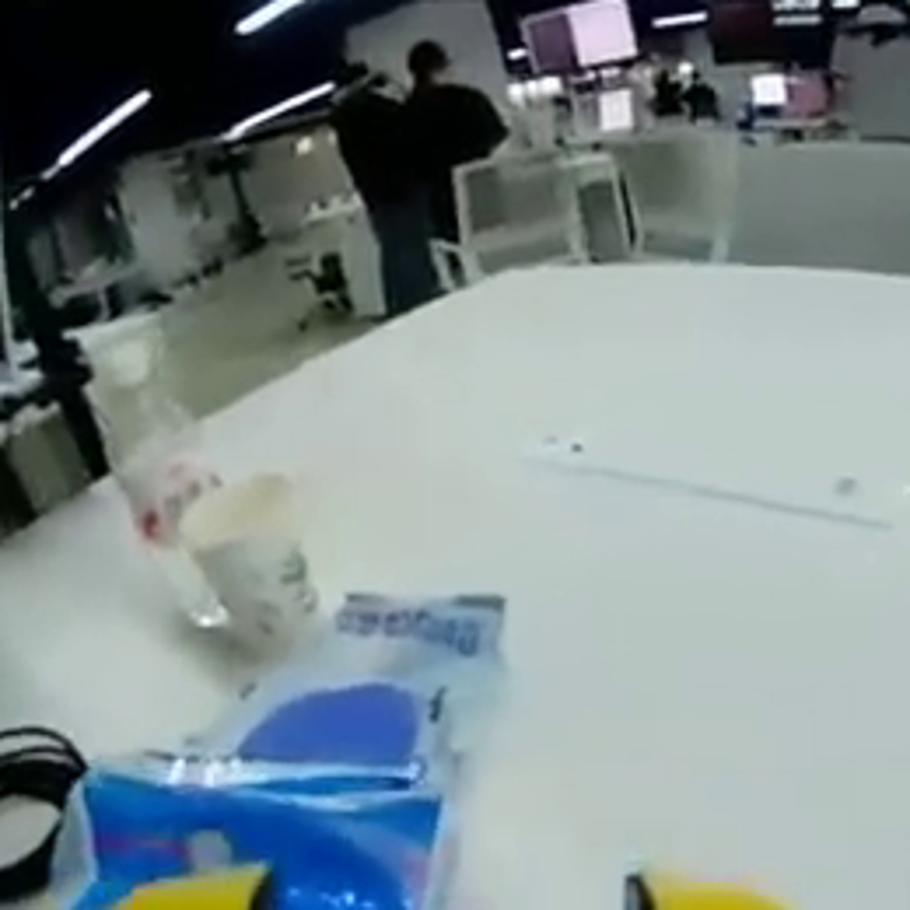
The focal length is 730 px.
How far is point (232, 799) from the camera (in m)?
0.244
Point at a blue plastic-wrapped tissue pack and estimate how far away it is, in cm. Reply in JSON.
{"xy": [239, 806], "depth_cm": 24.3}
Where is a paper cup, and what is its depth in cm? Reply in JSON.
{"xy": [239, 530], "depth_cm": 36.8}
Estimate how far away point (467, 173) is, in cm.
256.2
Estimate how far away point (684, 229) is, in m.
2.237
